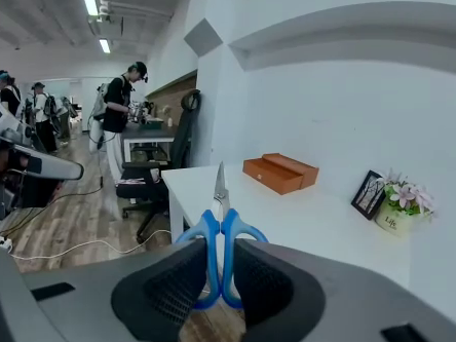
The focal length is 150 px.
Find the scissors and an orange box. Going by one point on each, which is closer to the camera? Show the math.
Scissors: pixel (209, 226), depth ≈ 11.6 cm
Orange box: pixel (281, 181), depth ≈ 60.8 cm
Comparison: 11.6 < 60.8
Closer to the camera: scissors
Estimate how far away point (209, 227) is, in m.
0.116
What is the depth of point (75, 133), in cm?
450.1
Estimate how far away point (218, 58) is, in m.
1.075
